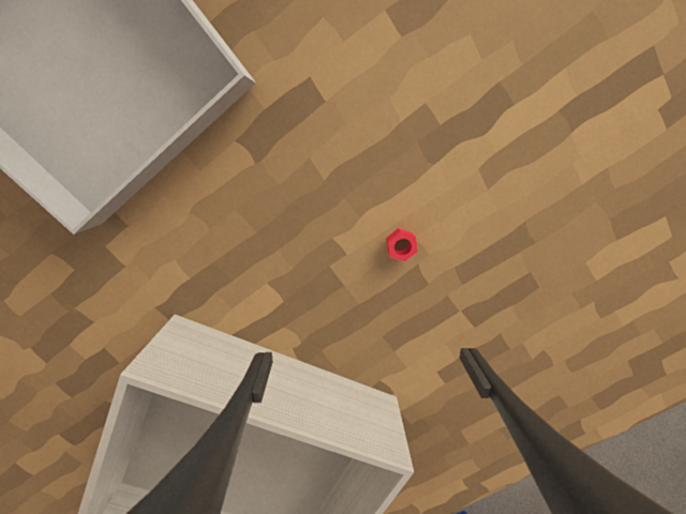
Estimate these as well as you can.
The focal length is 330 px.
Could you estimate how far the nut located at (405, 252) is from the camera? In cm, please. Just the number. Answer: 23.1
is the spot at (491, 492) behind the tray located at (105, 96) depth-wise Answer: yep
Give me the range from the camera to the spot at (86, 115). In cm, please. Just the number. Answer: 20.0
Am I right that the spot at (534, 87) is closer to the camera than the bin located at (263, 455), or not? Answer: yep
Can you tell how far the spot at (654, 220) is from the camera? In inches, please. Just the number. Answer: 9.2
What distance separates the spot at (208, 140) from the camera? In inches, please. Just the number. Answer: 8.2
